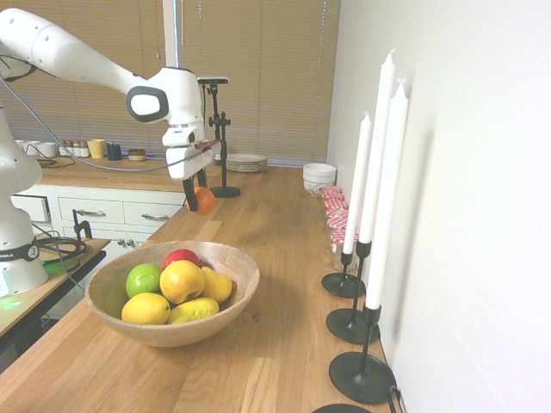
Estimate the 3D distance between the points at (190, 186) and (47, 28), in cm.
47.0
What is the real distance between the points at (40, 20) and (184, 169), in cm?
46.6
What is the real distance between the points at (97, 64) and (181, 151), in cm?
32.6
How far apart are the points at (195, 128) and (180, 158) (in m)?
0.088
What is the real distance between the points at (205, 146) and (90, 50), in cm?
35.0
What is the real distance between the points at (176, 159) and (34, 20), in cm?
44.2
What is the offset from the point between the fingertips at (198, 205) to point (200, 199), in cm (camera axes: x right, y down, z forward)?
-0.2, -1.7, 2.8
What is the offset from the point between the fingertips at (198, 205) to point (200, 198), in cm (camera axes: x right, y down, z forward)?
-0.1, -1.9, 2.7
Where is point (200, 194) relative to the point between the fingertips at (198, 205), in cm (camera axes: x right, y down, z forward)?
-0.1, -2.9, 2.4
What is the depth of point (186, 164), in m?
0.802
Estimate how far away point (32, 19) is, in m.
0.758
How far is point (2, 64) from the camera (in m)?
0.798
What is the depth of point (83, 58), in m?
0.804
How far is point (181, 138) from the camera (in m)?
0.773
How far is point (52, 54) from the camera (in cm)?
76.3
